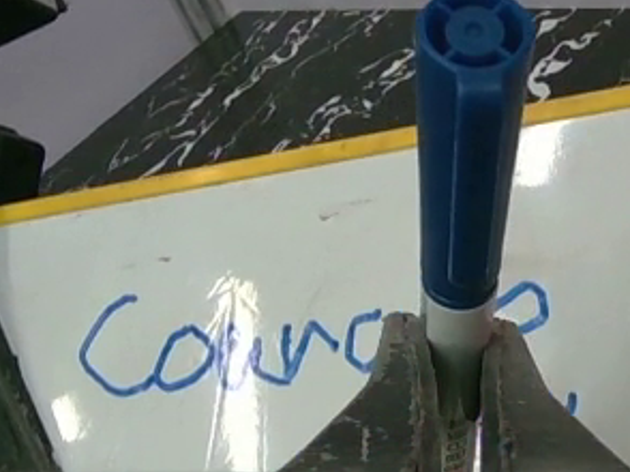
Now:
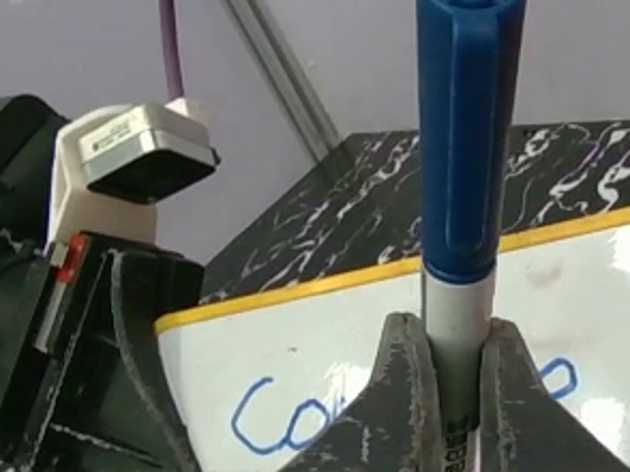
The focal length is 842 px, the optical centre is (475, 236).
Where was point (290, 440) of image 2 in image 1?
[159, 379]
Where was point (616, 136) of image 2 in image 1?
[545, 25]
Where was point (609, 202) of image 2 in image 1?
[541, 97]
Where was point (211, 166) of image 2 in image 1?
[51, 10]
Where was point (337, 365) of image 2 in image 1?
[225, 282]
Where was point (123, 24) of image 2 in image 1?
out of view
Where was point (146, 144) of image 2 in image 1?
out of view
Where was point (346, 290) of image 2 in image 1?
[233, 184]
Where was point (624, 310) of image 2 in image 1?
[614, 221]
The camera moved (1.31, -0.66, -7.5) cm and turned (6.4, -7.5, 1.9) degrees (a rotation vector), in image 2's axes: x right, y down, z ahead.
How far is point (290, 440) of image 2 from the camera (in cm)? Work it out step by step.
In image 1: (159, 379)
Lens distortion: small
With the camera's turn undone = (159, 379) rotated by (-6.4, 7.5, -1.9) degrees = (280, 479)
Parallax in y = 479 − 440 = 39 px
Pixels from centre = 479 − 236 = 243 px
Depth = (focal length × move down − pixels from centre × move ahead) ÷ parallax = (842 × (-0.66) − 243 × (-7.5)) ÷ 39 = (-555.72 − (-1822.5)) ÷ 39 = 1266.78 ÷ 39 = 32.5 cm
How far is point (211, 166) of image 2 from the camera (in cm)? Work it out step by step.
In image 1: (51, 10)
Lens distortion: small
With the camera's turn undone = (51, 10) rotated by (-6.4, 7.5, -1.9) degrees = (184, 129)
Parallax in y = 129 − 166 = -37 px
Pixels from centre = 129 − 236 = -107 px
Depth = (focal length × move down − pixels from centre × move ahead) ÷ parallax = (842 × (-0.66) − (-107) × (-7.5)) ÷ (-37) = (-555.72 − 802.5) ÷ (-37) = -1358.22 ÷ (-37) = 36.7 cm
